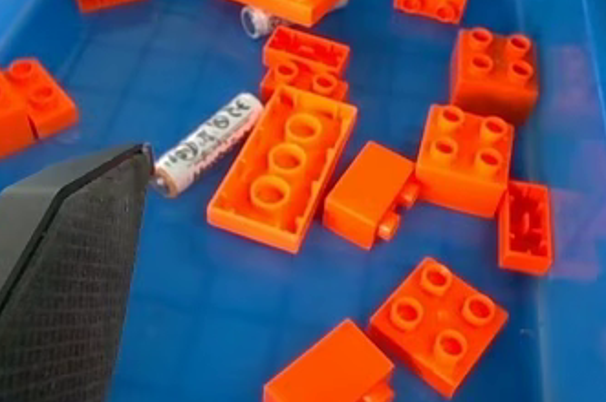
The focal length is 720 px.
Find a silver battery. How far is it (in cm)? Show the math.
Pixel: (205, 143)
Opposite edges: (158, 185), (256, 99)
Apparent size = √((256 - 158)² + (185 - 99)²) = 130 px
Real size ≈ 4.5 cm
Distance from the camera = focal length × real size / apparent size = 720 × 4.5 / 130 = 24.9 cm
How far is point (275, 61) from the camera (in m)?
0.27
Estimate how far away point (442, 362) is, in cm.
19.4
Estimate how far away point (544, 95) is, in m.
0.26
